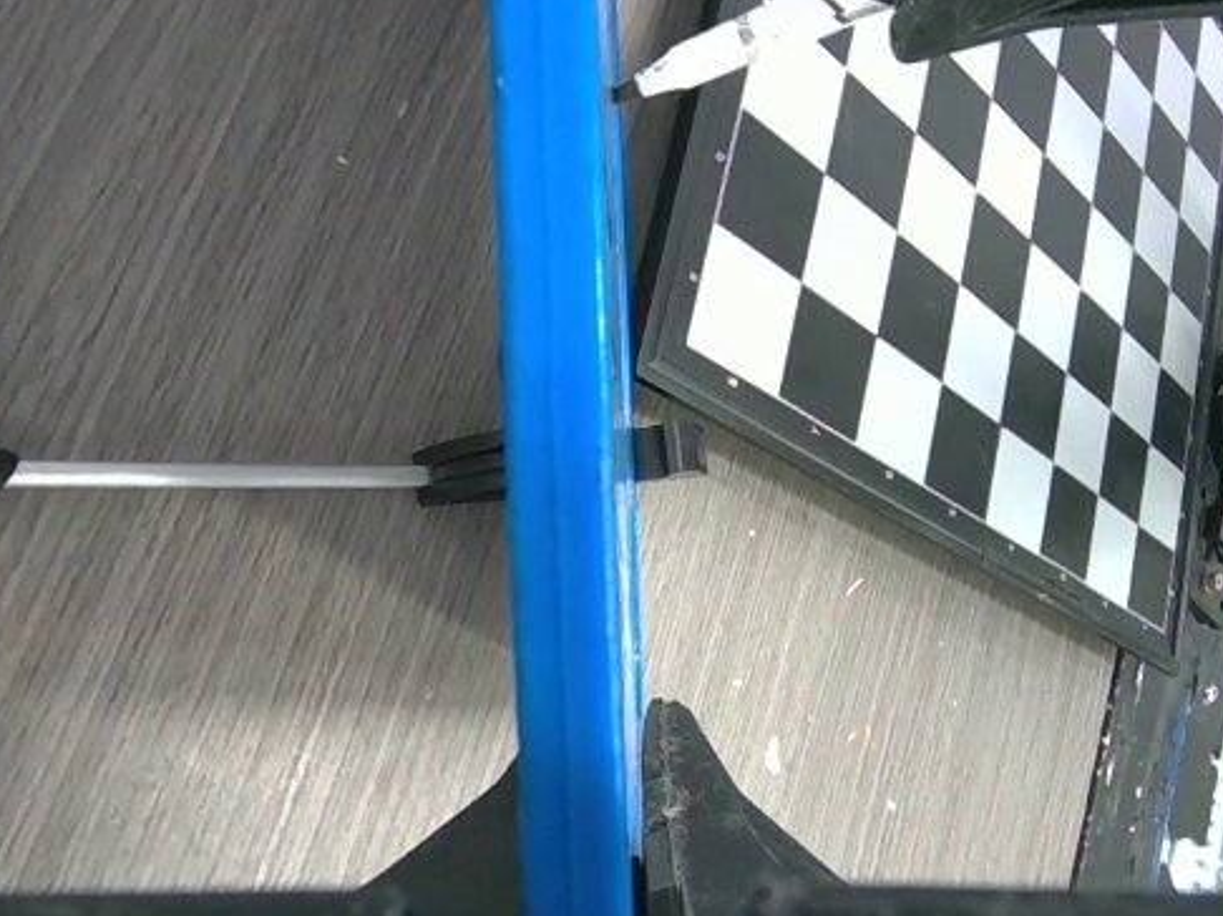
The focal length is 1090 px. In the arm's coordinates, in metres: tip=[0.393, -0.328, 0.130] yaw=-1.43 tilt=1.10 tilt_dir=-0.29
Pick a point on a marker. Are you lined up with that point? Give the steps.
Marker: pixel (710, 46)
Going straight down, the gripper lands at: (305, 699)
Gap right in the image ≈ 0.041 m
Gap up in the image ≈ 0.121 m
Image right, in the arm's axes = (cos(yaw), sin(yaw)) = (cos(-1.43), sin(-1.43)) = (0.140, -0.990)
Image up, in the arm's axes = (-sin(yaw), cos(yaw)) = (0.990, 0.140)
Move = gap right × image right + gap up × image up = 0.041 × (0.140, -0.990) + 0.121 × (0.990, 0.140) = (0.126, -0.024) m
Goal = tip + move = (0.393, -0.328) + (0.126, -0.024) = (0.519, -0.352) m
Distance to move = √(0.126² + (-0.024)²) = 0.128 m
Lined up (within 0.02 m)? 0.128 ≥ 0.02, so no
